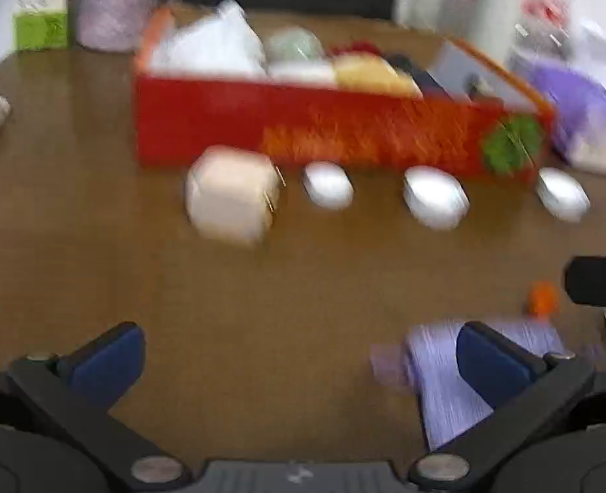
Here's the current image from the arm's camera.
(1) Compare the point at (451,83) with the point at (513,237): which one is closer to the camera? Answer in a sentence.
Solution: Between the point at (451,83) and the point at (513,237), the one closer to the camera is the point at (513,237).
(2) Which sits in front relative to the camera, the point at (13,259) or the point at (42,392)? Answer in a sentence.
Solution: Between the point at (13,259) and the point at (42,392), the one that comes first in depth is the point at (42,392).
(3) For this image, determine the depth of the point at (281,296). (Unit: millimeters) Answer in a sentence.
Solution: The z-distance from the camera to the point at (281,296) is 251mm.
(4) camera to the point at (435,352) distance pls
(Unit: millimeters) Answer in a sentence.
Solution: In camera coordinates, the point at (435,352) has a depth of 218mm.
